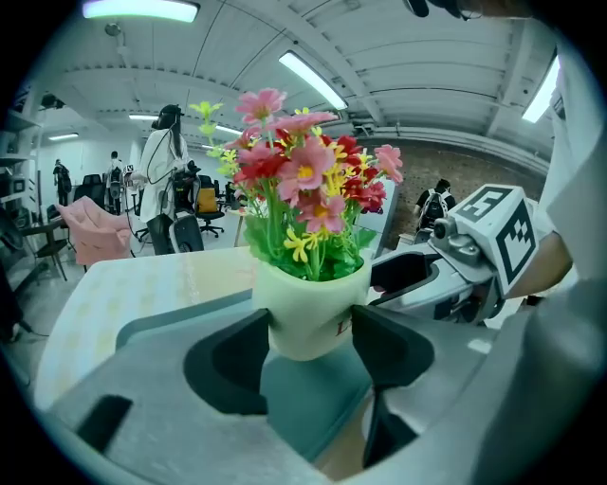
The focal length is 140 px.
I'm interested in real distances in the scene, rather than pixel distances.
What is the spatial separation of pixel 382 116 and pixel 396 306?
11.182ft

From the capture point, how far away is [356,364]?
0.502ft

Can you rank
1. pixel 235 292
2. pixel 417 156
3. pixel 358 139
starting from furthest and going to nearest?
pixel 358 139
pixel 417 156
pixel 235 292

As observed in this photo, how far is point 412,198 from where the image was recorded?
2234 mm

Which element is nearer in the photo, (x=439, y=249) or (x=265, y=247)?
(x=265, y=247)

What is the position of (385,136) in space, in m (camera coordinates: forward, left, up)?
(2.158, -1.465, 1.957)

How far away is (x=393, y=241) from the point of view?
8.379 feet

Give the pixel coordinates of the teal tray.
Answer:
(161,322)

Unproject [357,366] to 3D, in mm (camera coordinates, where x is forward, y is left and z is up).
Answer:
(150, -66, -171)

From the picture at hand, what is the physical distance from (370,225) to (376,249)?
15.89 inches

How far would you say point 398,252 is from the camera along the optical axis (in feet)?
0.57

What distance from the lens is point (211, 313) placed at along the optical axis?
0.19m

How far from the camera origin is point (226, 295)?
220 millimetres

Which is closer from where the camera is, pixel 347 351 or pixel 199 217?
pixel 347 351

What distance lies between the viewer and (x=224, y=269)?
0.32 metres

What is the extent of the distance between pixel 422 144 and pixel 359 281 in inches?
129.09

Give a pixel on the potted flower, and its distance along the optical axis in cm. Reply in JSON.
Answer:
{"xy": [308, 303], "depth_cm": 7.8}

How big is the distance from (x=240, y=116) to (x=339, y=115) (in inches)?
104.47

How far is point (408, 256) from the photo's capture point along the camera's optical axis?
0.16m
